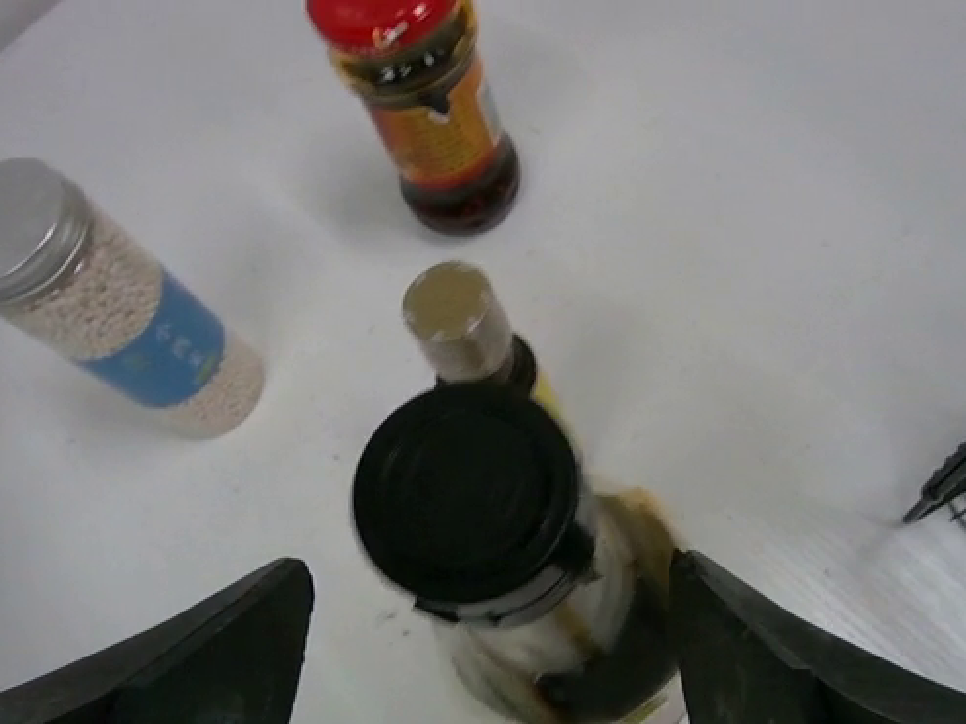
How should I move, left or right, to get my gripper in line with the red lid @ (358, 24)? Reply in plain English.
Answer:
In the photo, the red lid @ (358, 24) is found to the left of the gripper.
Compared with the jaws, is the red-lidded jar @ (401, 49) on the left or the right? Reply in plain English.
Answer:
The red-lidded jar @ (401, 49) is positioned to the gripper's left.
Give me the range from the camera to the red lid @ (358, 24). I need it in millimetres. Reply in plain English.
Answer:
The red lid @ (358, 24) sits 297 millimeters from the camera.
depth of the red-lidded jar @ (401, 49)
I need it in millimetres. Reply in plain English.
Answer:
The estimated depth of the red-lidded jar @ (401, 49) from the camera is 302 millimeters.
